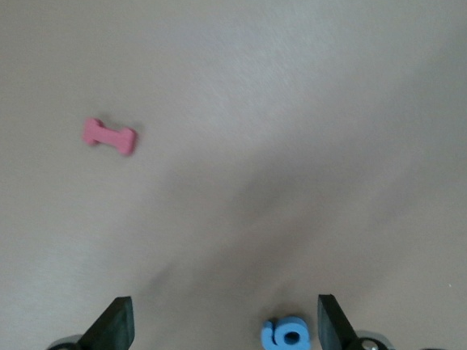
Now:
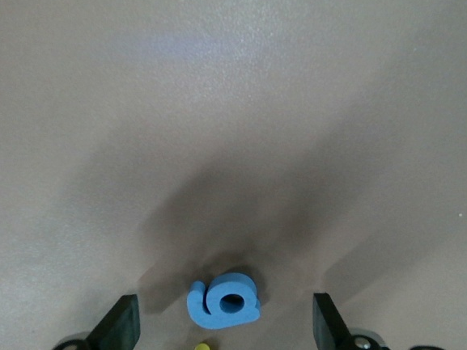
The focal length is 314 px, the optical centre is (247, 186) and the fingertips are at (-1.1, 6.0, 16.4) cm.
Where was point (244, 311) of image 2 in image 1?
[300, 344]
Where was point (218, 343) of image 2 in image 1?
out of view
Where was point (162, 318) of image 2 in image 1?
[240, 345]
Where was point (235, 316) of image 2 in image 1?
[293, 347]
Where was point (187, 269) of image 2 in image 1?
[261, 313]
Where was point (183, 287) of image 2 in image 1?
[258, 325]
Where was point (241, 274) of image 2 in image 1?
[298, 318]
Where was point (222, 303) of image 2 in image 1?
[285, 337]
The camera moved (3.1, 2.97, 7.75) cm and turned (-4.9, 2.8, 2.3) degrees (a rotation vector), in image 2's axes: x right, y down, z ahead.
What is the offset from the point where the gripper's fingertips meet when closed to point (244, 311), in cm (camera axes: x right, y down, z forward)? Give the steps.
In image 1: (300, 344)
Lens distortion: small
Without the rotation = (300, 344) rotated by (4.9, -2.8, -2.3) degrees = (288, 309)
Disparity in x = 288 − 244 = 44 px
Pixels from centre = 288 − 247 = 41 px
Depth = (focal length × move right − pixels from centre × move ahead) / disparity = (314 × 3.1 − 41 × 7.75) / 44 = (973.4 − 317.75) / 44 = 655.65 / 44 = 14.9 cm
Right of the camera = (x − centre x) × depth / focal length = (244 − 247) × 14.9 / 314 = -0.1 cm
Down from the camera = (y − centre y) × depth / focal length = (311 − 186) × 14.9 / 314 = 5.9 cm
From the fingertips = (right, down, depth) − fingertips = (-0.1, 5.9, 14.9) − (-1.1, 6.0, 16.4) = (1.0, -0.1, -1.5) cm
Between the fingers? yes
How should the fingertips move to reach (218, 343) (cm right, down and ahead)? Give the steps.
In image 1: out of view, so can't triangulate
Depth by eye ≈ 15.9 cm
Right of the camera = (x − centre x) × depth / focal length = (218 − 247) × 15.9 / 314 = -1.5 cm
Down from the camera = (y − centre y) × depth / focal length = (343 − 186) × 15.9 / 314 = 8.0 cm
From the fingertips = (right, down, depth) − fingertips = (-1.5, 8.0, 15.9) − (-1.1, 6.0, 16.4) = (-0.4, 2.0, -0.5) cm
Between the fingers? no
